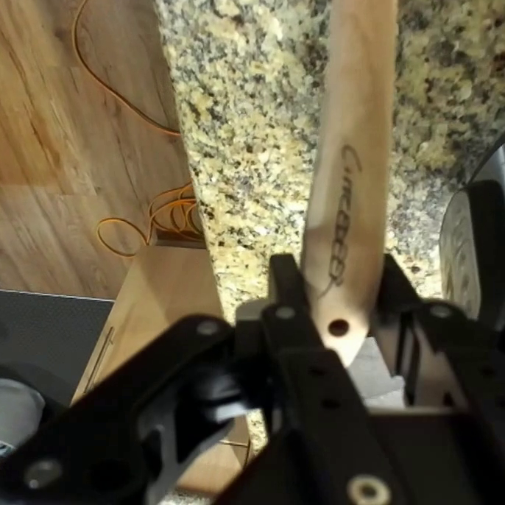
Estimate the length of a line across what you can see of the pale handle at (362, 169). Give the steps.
Actual size ≈ 2.0 cm
Opposite edges: (316, 165), (389, 172)
Size in pixels = sqrt((389 - 316)^2 + (172 - 165)^2) = 73 px
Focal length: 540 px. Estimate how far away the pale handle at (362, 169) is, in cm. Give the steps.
Distance from the camera = focal length * actual size / size in pixels = 540 * 2.0 / 73 = 14.8 cm
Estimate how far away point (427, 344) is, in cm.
11.6
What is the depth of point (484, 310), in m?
0.26
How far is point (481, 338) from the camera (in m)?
0.12
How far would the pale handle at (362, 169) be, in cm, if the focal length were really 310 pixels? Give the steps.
Distance from the camera = focal length * actual size / size in pixels = 310 * 2.0 / 73 = 8.5 cm
